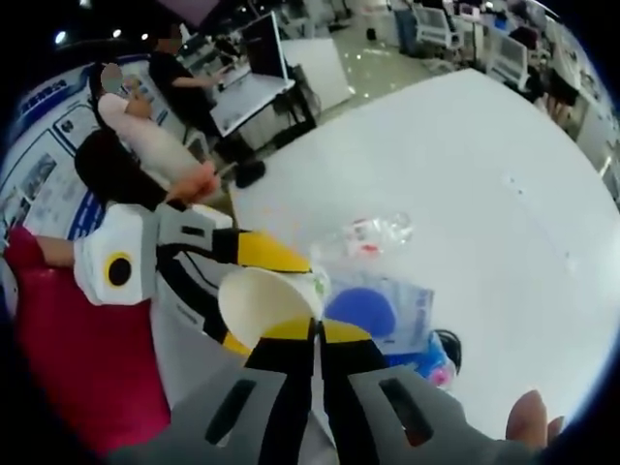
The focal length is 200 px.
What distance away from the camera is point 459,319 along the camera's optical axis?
24.2cm

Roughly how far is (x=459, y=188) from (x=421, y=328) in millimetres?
284

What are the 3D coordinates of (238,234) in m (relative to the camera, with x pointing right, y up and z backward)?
(-0.048, -0.004, -0.126)

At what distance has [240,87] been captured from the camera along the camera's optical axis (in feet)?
2.093

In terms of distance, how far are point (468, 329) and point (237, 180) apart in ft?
2.091

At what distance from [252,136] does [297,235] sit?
161.9cm

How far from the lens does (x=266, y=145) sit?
1782 mm

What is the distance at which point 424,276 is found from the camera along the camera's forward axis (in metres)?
0.296

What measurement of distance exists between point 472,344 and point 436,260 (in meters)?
0.163

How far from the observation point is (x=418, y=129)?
0.442 m

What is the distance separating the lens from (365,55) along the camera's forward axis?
256.9cm

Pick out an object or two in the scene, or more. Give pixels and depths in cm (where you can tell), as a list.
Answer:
- cup (266, 301): 12.4 cm
- monitor (257, 58): 52.2 cm
- white table (484, 174): 32.6 cm
- crushed clear plastic bottle (373, 232)

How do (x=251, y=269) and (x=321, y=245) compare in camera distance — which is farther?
(x=321, y=245)

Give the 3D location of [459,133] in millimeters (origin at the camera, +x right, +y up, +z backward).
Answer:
(381, 250, -396)

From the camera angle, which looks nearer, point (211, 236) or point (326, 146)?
point (211, 236)

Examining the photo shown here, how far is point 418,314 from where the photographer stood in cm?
25.3

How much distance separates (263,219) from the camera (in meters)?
0.467
